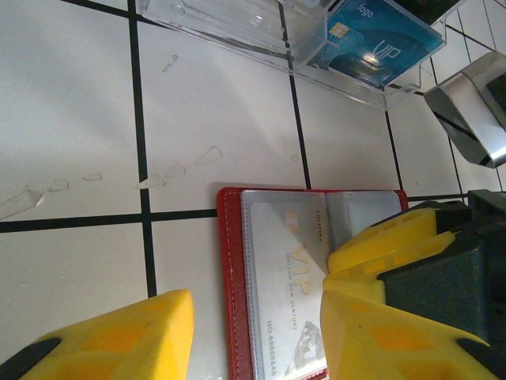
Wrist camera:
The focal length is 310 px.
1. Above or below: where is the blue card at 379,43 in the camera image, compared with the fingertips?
The blue card at 379,43 appears above the fingertips in the camera image.
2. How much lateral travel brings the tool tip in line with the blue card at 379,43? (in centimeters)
8.3cm right.
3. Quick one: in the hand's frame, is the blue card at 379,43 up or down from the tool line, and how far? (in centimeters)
Go 6.9cm up.
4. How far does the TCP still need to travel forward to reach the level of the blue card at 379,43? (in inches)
6.3in ahead.
